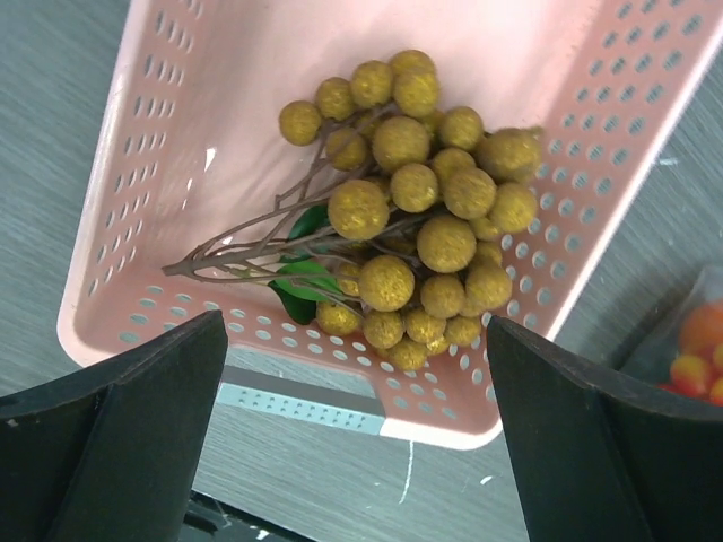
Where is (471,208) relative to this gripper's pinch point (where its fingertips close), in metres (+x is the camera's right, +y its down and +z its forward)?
(0.049, -0.044, 0.038)

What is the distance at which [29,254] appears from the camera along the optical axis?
9.15 inches

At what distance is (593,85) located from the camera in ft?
0.77

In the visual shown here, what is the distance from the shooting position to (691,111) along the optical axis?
0.930ft

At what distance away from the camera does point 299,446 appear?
1.019 ft

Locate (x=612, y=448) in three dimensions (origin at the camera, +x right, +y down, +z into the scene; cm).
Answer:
(4.3, 3.0, 7.5)

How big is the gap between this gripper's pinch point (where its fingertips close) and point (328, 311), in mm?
99

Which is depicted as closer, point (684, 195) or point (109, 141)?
point (109, 141)

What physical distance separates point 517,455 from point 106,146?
16.2cm

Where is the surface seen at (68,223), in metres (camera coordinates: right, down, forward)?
(-0.155, -0.026, 0.231)

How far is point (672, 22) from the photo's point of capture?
0.652ft

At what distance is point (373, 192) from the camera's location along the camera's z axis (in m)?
0.19

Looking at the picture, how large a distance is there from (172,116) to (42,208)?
88 mm

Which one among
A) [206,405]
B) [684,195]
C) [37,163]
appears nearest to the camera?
[206,405]

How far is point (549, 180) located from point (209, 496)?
0.30 m

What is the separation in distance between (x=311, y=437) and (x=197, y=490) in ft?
0.29

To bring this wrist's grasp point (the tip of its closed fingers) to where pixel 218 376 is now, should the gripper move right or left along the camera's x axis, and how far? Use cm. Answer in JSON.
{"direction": "left", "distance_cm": 4.4}

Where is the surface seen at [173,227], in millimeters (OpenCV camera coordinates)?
(-102, -25, 239)

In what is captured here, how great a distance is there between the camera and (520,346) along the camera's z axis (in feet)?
0.39

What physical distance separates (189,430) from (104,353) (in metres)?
0.08

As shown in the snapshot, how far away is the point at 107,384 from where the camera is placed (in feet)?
0.28

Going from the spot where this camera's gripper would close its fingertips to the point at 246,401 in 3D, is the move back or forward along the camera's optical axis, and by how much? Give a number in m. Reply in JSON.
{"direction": "forward", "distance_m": 0.043}

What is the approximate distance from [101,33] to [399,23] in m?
0.14

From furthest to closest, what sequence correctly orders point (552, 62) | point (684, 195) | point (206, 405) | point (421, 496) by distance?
1. point (421, 496)
2. point (684, 195)
3. point (552, 62)
4. point (206, 405)

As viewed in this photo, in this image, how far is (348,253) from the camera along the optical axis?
232 millimetres

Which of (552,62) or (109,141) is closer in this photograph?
(109,141)

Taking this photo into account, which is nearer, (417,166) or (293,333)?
(417,166)
